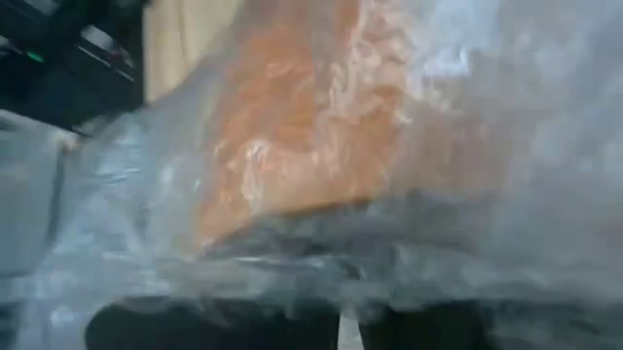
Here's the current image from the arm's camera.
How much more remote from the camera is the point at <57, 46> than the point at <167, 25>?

It's 90 mm deeper.

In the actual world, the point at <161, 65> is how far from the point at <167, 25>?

That's roughly 46 mm.

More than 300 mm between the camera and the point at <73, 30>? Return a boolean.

True

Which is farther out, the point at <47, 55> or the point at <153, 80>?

The more distant is the point at <47, 55>.

